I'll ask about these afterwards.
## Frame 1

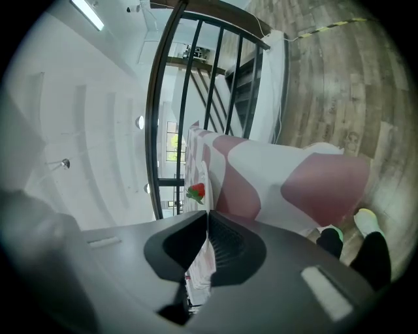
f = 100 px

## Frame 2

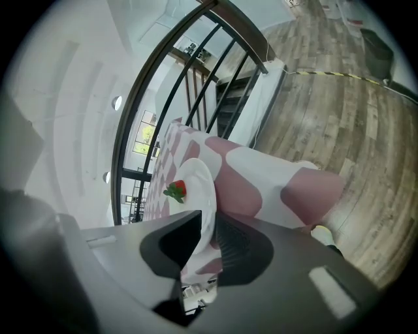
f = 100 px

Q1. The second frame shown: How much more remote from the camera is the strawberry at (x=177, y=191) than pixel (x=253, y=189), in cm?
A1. The strawberry at (x=177, y=191) is 7.2 centimeters farther back.

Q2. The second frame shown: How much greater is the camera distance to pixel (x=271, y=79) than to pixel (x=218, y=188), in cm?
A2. It's 62.3 centimeters farther away.

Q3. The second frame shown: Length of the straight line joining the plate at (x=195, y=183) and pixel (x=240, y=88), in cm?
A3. Somewhere around 200.8 centimeters.

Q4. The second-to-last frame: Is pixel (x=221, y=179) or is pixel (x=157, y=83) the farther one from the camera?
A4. The farther one is pixel (x=157, y=83).

